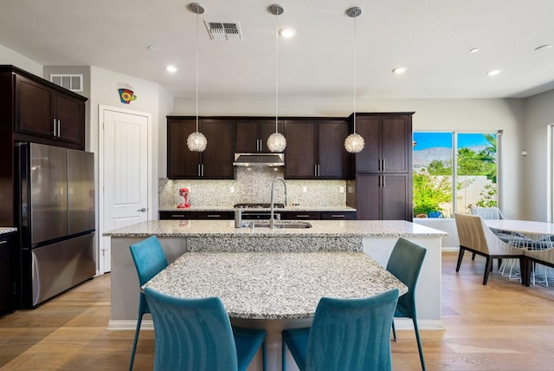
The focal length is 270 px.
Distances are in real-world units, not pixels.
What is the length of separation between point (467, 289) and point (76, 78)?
5804 mm

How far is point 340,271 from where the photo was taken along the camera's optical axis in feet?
5.42

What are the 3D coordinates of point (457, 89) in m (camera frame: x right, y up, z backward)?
(3.05, 1.61, -4.52)

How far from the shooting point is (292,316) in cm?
110

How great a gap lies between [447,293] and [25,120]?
5.03 m

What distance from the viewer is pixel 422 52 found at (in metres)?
3.25

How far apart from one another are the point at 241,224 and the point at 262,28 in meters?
1.99

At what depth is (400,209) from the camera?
4254mm

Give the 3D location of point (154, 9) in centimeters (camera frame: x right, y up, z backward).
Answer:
(-112, 161, -246)

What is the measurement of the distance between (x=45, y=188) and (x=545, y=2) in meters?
5.11

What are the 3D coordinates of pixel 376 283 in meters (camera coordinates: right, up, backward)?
(0.53, -0.53, -1.44)

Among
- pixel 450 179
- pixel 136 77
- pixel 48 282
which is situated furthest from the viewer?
pixel 450 179

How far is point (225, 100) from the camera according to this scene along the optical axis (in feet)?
16.1

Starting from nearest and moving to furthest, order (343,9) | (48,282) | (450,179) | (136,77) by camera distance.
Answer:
(343,9) < (48,282) < (136,77) < (450,179)

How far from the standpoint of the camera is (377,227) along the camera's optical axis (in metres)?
2.45

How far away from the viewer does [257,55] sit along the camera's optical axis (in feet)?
10.9

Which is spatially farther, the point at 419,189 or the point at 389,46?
the point at 419,189

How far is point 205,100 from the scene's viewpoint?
490 centimetres

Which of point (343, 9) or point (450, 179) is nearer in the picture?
point (343, 9)

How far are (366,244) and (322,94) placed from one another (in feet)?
10.7

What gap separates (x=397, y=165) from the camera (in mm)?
4281

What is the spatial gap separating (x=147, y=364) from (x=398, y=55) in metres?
4.04
